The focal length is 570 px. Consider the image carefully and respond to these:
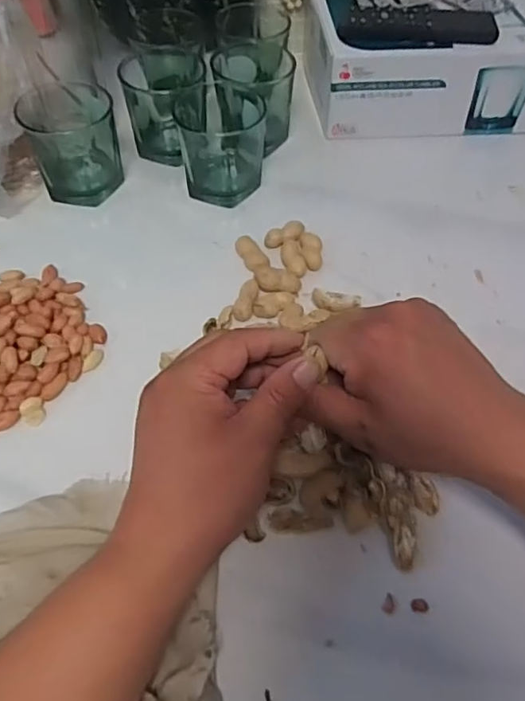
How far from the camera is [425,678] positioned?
309 mm

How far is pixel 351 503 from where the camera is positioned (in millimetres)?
339

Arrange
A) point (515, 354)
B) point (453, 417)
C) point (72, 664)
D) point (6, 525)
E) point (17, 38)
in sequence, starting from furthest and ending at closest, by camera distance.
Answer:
point (17, 38), point (515, 354), point (6, 525), point (453, 417), point (72, 664)

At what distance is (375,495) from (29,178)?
1.285 ft

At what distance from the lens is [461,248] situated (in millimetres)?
472

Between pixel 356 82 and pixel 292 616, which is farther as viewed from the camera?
pixel 356 82

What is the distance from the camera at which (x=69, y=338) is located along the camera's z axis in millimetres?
397

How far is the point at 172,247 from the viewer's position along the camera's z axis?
53.4 cm

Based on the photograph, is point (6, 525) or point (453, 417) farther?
point (6, 525)

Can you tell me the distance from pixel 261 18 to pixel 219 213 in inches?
9.68

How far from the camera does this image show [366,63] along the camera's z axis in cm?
49.5

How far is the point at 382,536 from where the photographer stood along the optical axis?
334 millimetres

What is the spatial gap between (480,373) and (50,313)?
0.29 m

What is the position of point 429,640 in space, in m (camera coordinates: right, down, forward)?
(0.089, 0.153, 0.312)

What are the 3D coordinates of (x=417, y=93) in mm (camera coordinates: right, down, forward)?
(146, -243, 519)

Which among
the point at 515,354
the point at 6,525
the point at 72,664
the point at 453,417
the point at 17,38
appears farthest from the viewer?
the point at 17,38

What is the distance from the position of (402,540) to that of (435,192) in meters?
0.32

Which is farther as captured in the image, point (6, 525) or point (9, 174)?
point (9, 174)

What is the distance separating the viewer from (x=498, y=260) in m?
0.47

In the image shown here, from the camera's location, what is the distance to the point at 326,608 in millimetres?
325

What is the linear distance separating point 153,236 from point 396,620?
1.223 feet

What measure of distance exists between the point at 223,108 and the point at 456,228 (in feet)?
0.77

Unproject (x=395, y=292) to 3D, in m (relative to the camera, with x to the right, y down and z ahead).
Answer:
(0.105, -0.046, 0.443)
